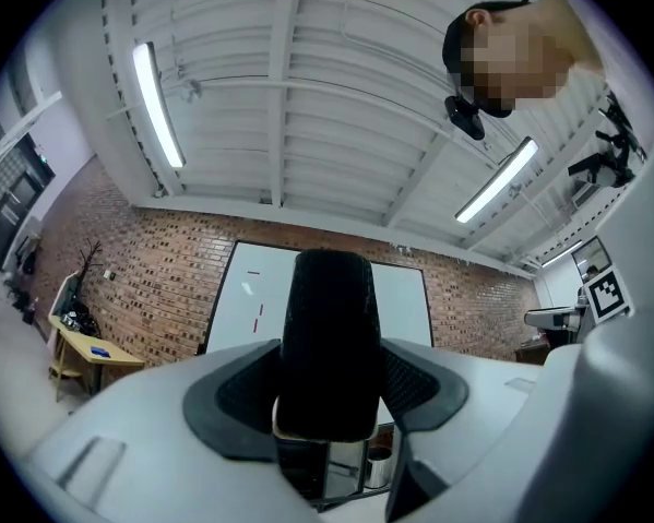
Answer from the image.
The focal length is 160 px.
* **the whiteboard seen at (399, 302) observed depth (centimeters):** 89
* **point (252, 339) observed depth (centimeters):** 67
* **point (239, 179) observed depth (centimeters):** 183
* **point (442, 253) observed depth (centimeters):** 224
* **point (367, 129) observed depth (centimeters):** 129
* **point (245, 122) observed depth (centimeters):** 123
